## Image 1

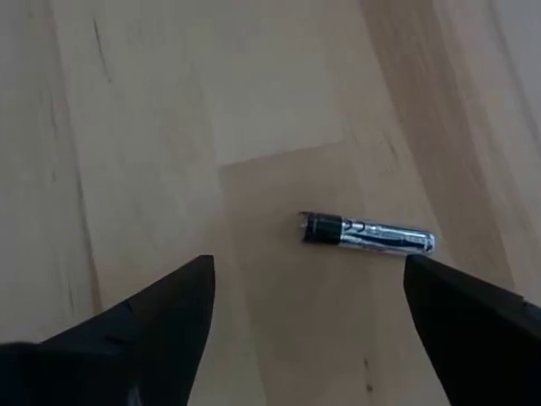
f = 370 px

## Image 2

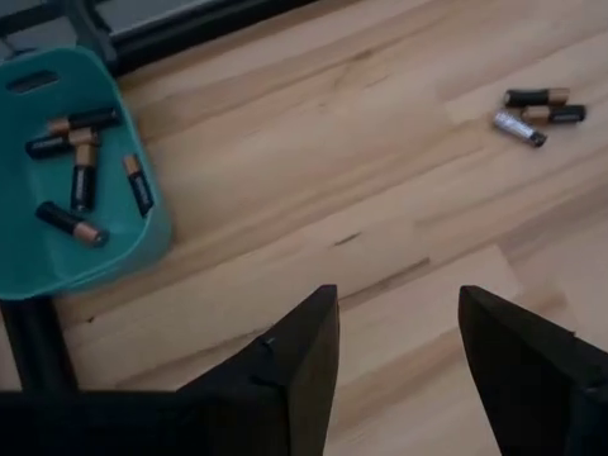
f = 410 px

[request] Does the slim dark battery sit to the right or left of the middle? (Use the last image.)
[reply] left
